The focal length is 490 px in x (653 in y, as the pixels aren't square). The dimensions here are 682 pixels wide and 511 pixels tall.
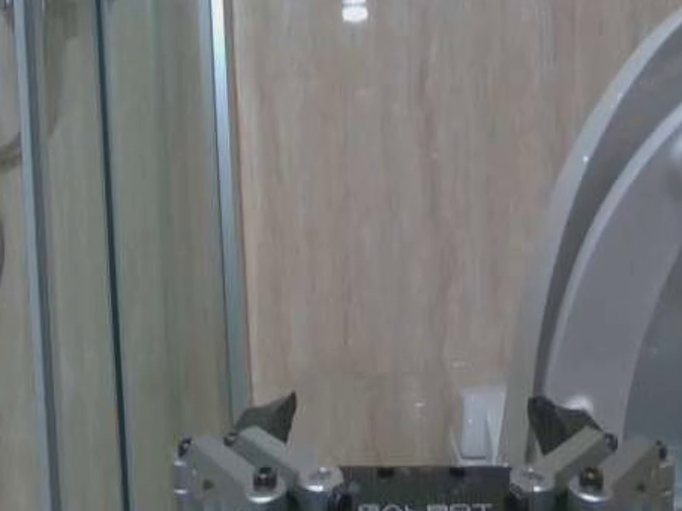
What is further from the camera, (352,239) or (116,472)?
(352,239)

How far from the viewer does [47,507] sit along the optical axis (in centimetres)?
40.6

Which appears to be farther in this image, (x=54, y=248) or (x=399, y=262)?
(x=399, y=262)

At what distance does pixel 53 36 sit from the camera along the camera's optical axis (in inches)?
19.42

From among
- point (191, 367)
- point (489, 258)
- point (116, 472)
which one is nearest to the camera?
point (116, 472)

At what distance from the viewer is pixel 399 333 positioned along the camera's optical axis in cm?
87.2

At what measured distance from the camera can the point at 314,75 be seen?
0.901 m

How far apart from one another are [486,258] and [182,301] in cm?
52.0

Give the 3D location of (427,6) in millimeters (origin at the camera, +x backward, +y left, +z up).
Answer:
(-889, -161, 348)

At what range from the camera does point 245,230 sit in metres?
0.899

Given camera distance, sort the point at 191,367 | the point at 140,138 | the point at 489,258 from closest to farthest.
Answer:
the point at 140,138, the point at 191,367, the point at 489,258

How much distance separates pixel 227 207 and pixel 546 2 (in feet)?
2.141

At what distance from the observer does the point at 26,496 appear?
2.976 feet

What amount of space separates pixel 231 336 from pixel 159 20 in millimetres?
372

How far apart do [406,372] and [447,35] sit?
474mm

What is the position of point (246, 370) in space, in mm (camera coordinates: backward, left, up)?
(-861, 163, -150)

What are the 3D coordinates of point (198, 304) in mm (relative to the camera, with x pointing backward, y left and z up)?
(-769, 218, -57)

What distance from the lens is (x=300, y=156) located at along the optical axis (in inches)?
35.36

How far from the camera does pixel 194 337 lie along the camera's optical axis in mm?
745

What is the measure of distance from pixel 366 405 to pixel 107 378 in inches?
19.17

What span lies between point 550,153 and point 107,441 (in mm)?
782

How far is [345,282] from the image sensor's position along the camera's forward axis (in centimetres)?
88.3

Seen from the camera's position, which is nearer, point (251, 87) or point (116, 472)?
point (116, 472)
